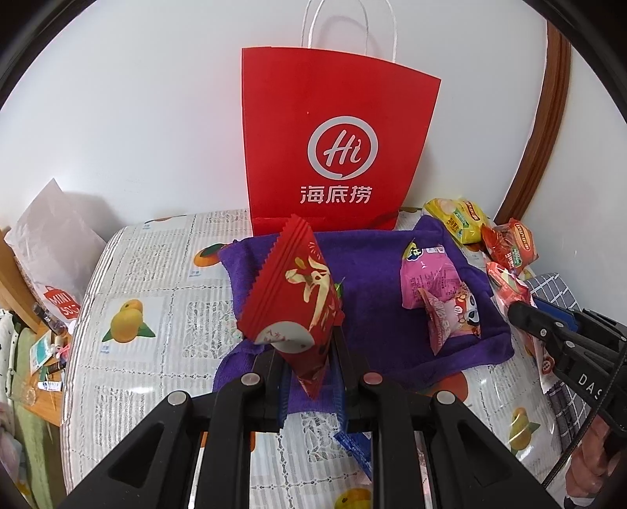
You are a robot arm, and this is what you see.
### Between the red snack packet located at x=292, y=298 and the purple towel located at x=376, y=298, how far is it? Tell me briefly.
approx 9.5 in

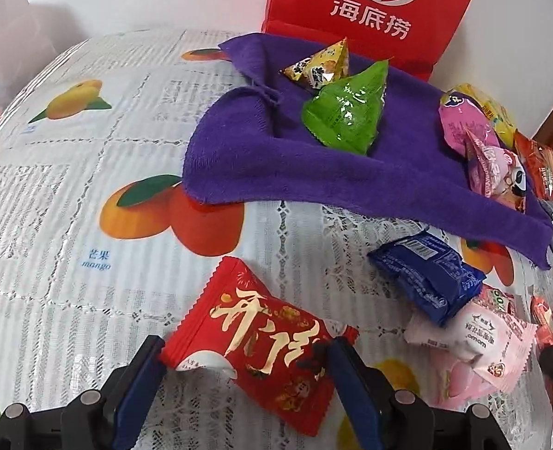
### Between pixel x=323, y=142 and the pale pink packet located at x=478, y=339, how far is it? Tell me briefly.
approx 6.3 in

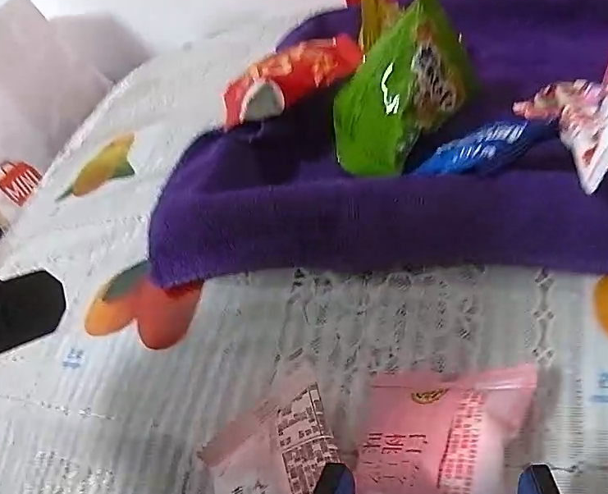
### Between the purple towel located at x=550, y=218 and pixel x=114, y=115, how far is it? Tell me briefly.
approx 16.5 in

